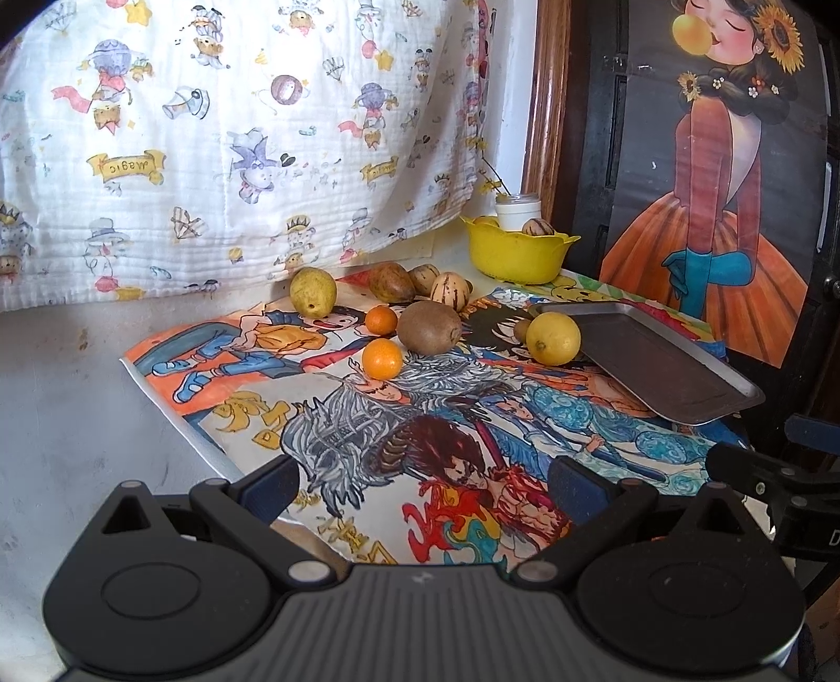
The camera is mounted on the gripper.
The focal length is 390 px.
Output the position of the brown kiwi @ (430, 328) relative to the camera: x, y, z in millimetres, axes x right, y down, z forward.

(6, -32, 353)

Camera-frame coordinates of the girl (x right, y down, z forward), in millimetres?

(674, -276, 791)

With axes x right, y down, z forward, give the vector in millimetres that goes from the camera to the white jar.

(155, -263, 615)

